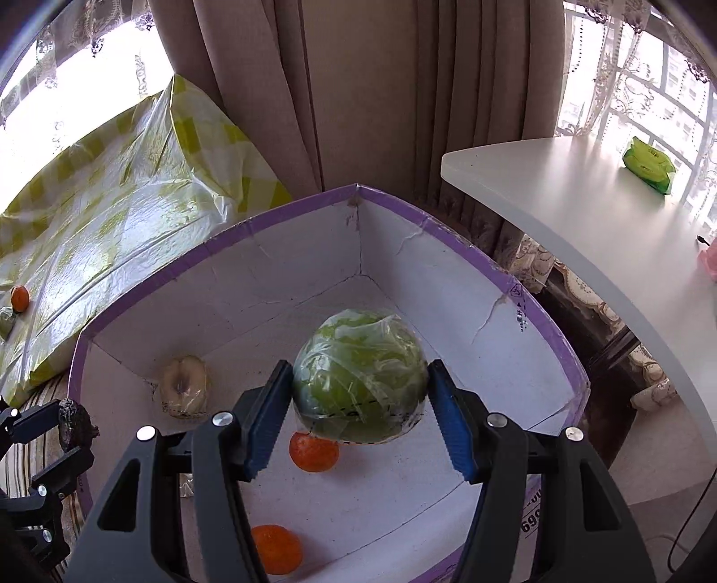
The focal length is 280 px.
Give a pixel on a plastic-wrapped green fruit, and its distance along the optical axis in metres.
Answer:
[359,374], 0.095 metres

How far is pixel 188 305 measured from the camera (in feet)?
0.717

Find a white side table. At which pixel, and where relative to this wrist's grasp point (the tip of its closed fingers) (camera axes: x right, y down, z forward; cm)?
(583, 188), offset (26.1, -16.5, 9.9)

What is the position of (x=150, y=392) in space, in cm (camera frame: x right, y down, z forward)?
(-23.5, 10.6, 22.9)

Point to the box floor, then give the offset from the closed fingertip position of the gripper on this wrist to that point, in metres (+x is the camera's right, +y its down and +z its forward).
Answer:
[394,489], offset (0.025, 0.116, 0.051)

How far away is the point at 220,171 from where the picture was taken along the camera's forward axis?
0.305 m

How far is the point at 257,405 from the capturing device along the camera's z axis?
0.085 metres

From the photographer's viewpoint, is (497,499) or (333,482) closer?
(497,499)

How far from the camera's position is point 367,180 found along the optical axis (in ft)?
2.319

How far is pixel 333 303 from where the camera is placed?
0.973 feet

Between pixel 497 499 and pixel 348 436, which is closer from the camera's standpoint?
pixel 497 499

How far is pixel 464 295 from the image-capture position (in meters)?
0.200

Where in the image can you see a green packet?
[648,163]

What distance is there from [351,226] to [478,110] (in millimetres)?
471

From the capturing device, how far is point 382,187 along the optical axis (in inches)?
29.45

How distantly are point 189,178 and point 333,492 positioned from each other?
40.3 cm

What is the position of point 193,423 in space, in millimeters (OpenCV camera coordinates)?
(-164, 123, 213)

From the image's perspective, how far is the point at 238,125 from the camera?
33.9 cm

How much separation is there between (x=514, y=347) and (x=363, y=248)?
179mm

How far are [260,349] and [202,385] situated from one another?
0.239 feet

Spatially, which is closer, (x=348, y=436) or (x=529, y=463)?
(x=529, y=463)
